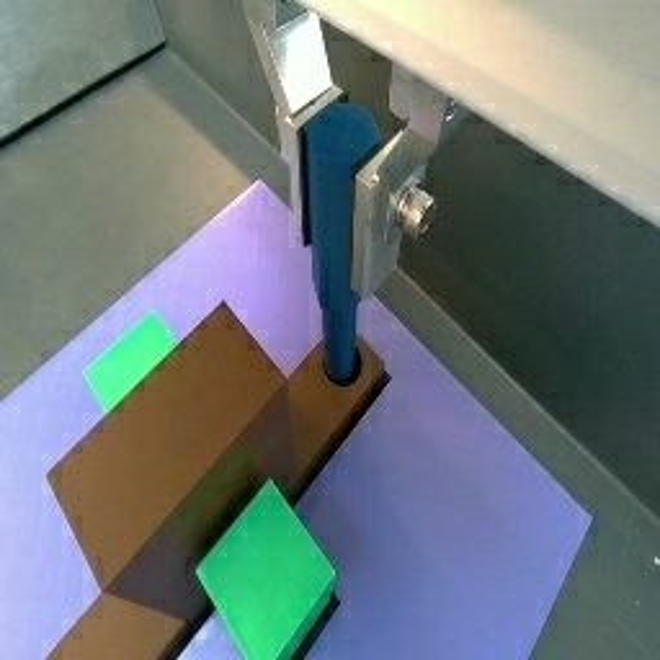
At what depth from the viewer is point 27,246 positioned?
12.13 inches

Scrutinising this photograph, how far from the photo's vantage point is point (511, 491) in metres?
0.183

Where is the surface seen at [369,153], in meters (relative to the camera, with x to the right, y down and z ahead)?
(0.014, -0.039, 0.118)

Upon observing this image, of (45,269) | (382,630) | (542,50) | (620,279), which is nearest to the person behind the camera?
(542,50)

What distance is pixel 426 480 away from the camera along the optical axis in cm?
18.5

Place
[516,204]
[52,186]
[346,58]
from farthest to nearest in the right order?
[52,186]
[346,58]
[516,204]

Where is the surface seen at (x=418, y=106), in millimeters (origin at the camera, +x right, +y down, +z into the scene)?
(25, -43, 103)

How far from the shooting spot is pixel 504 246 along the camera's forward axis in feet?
0.785

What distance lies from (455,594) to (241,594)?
0.096 meters

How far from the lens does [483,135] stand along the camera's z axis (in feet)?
0.731

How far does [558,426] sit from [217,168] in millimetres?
297

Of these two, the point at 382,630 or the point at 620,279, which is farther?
the point at 620,279

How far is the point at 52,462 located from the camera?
0.186 metres

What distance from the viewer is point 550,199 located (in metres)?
0.210

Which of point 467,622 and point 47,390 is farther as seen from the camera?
point 47,390

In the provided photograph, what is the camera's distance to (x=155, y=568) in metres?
0.109

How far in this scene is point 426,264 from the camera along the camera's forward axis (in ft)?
0.936

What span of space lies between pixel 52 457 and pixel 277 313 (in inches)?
4.69

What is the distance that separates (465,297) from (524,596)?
0.147 meters

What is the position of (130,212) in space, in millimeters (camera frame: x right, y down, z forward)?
(-155, -71, 323)

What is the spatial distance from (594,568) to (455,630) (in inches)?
4.47

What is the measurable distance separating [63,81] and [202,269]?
26.5 centimetres

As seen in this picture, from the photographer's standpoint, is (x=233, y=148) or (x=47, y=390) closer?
(x=47, y=390)
